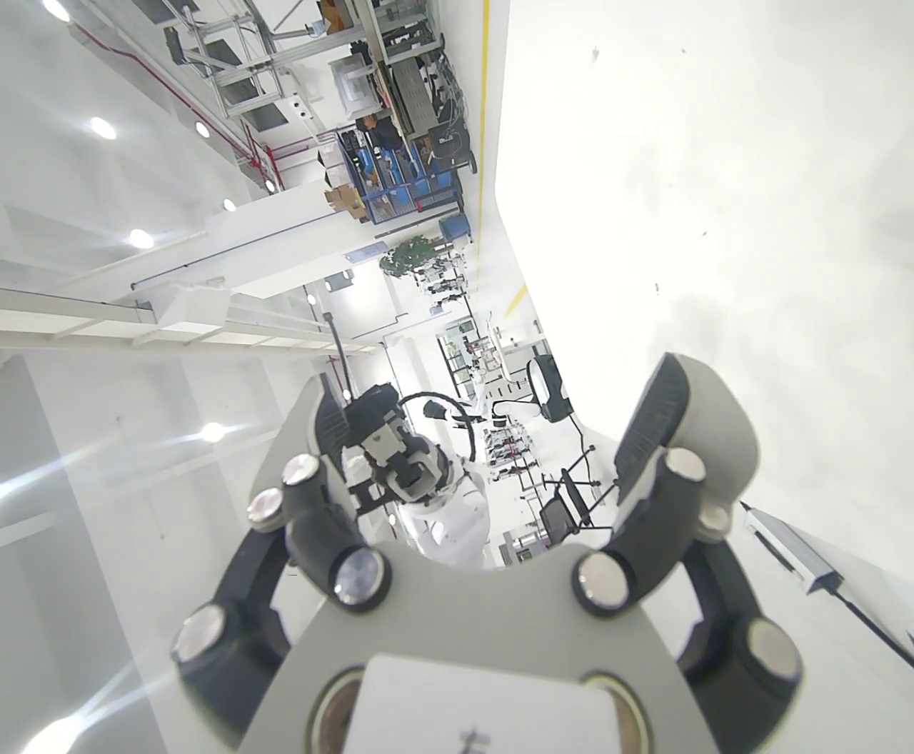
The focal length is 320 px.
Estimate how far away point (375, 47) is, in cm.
319.1
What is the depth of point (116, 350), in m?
4.518
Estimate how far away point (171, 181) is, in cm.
539.7
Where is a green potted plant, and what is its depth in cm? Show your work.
Position in the image: (406, 255)
Opposite edges: (383, 272), (431, 241)
Apparent span = sqrt((431 - 383)^2 + (272 - 241)^2) = 57 px
Real span ≈ 113.9 cm
Depth = focal length * real span / apparent span = 320 * 113.9 / 57 = 639.4 cm
